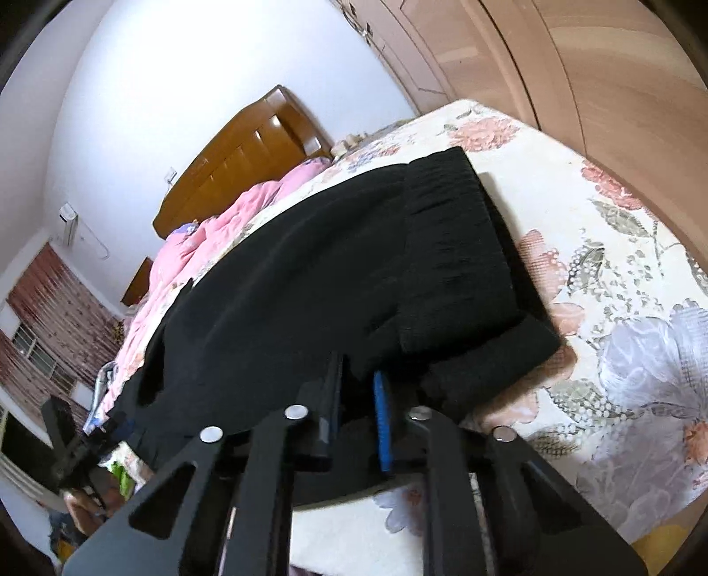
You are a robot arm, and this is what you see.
How far does the camera sit from pixel [520, 324]?

8.7 cm

If I'm looking through this camera, how far away is pixel [268, 121]?

147.1 cm

What is the direct line distance between pixel [408, 142] and pixel [237, 73]?

180.8 cm

Give the 3D distance separating pixel [268, 121] and pixel [520, 324].

190.2 cm

Range to pixel [562, 420]?

6.9 cm

Pixel [176, 258] or pixel [408, 142], farther from camera?

pixel [176, 258]

is pixel [531, 243] closer than 19 cm to the camera

yes

